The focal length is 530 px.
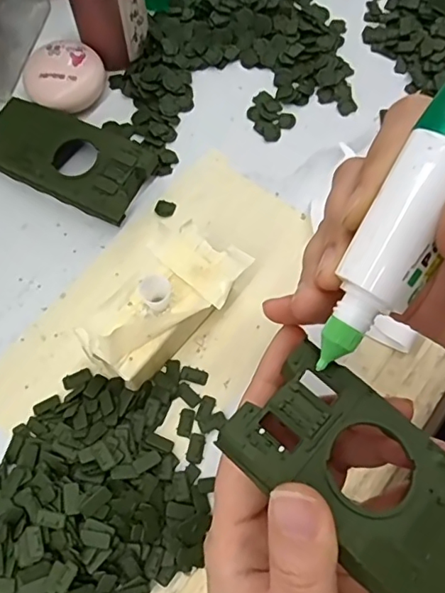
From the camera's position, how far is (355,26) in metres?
0.367

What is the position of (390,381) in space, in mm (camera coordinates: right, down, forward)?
(87, 44, 274)

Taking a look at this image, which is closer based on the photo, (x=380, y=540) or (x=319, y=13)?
(x=380, y=540)

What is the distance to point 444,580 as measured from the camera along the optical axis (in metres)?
0.146

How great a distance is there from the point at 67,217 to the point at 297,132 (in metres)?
0.150

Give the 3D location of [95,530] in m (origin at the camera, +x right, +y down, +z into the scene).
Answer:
(-0.057, 0.106, 0.231)

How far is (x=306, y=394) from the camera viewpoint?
166mm

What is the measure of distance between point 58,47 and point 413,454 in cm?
30.6

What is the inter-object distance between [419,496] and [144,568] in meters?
0.138

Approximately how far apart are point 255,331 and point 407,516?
0.143 m

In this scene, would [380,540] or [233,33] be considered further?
[233,33]

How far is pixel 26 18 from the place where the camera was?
14.39 inches

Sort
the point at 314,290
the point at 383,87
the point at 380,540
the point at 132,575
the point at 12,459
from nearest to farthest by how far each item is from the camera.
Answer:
the point at 380,540, the point at 314,290, the point at 132,575, the point at 12,459, the point at 383,87

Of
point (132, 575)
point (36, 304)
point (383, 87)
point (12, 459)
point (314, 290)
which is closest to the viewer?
point (314, 290)

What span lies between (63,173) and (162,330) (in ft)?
0.387

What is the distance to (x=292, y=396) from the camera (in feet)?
0.542

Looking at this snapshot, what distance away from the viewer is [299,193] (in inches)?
12.41

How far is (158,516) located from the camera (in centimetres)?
24.1

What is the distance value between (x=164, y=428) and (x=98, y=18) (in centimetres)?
24.8

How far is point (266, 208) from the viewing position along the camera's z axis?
31.4 centimetres

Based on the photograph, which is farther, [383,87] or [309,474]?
[383,87]

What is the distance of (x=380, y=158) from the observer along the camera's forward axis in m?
0.169

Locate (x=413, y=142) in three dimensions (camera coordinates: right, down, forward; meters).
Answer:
(0.054, -0.043, 0.155)
